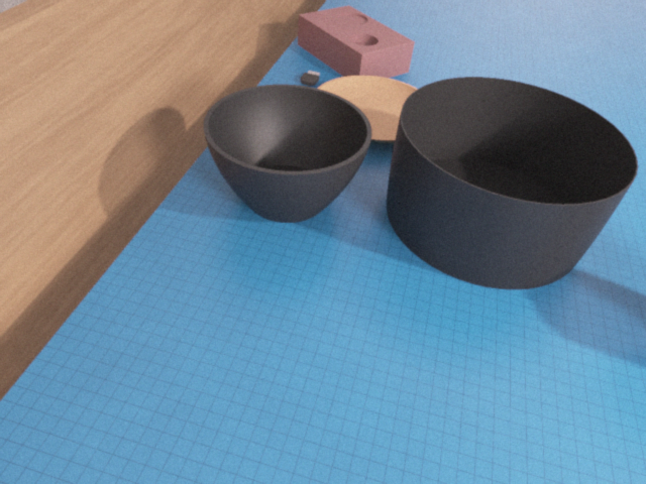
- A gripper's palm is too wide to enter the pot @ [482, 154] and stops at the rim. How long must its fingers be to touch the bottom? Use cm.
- 8.8 centimetres.
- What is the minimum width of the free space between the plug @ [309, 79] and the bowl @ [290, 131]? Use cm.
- 15.5 centimetres.
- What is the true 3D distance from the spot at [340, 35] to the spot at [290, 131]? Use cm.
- 22.5 centimetres.
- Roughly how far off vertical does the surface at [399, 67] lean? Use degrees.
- 0°.
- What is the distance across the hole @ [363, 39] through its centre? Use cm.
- 3.6 centimetres.
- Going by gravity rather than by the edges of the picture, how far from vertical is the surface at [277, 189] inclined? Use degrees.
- 14°.
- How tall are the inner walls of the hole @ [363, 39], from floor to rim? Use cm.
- 1.1 centimetres.
